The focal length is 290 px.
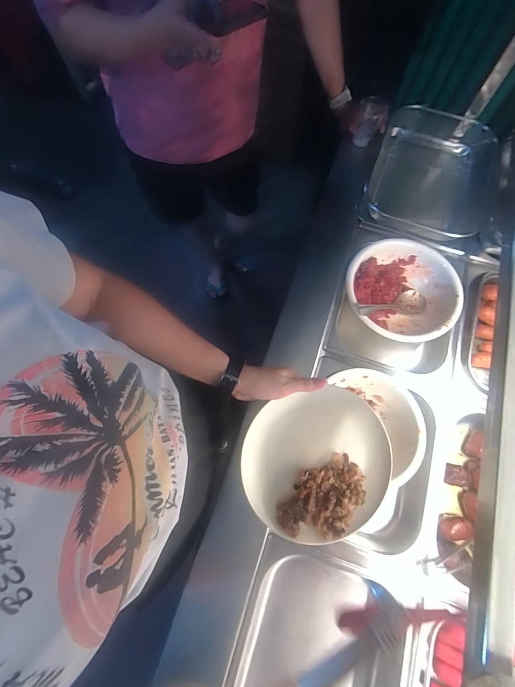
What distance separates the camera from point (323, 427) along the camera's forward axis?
440 mm

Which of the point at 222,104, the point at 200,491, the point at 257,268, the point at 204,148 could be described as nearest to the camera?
the point at 200,491

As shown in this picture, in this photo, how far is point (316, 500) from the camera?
0.421 metres

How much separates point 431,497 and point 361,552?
0.174m

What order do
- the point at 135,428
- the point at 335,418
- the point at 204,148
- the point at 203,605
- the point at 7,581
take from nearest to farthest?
the point at 7,581 → the point at 135,428 → the point at 335,418 → the point at 203,605 → the point at 204,148

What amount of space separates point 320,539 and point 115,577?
0.301 m

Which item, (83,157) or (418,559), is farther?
(83,157)

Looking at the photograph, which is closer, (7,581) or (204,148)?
(7,581)

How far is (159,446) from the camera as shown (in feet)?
0.967

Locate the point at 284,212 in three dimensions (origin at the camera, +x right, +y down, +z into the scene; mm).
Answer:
(168, -808, 1776)

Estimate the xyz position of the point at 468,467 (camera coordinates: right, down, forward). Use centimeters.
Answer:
(43.0, 25.3, 57.7)

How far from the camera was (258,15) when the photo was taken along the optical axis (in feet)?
1.360

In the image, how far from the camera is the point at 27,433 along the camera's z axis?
179 millimetres

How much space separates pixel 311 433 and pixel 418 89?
0.969 m

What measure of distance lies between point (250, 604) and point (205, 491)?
25.4 cm

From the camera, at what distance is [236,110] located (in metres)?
0.729

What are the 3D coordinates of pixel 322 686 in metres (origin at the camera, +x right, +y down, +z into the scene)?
(0.068, 0.360, 0.301)

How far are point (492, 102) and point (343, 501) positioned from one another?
1037 mm

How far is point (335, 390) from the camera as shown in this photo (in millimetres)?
434

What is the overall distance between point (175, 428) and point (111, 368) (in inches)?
4.93

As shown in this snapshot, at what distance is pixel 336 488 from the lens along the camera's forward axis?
16.74 inches

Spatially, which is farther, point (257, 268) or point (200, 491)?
point (257, 268)

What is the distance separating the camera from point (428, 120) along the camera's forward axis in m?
0.736
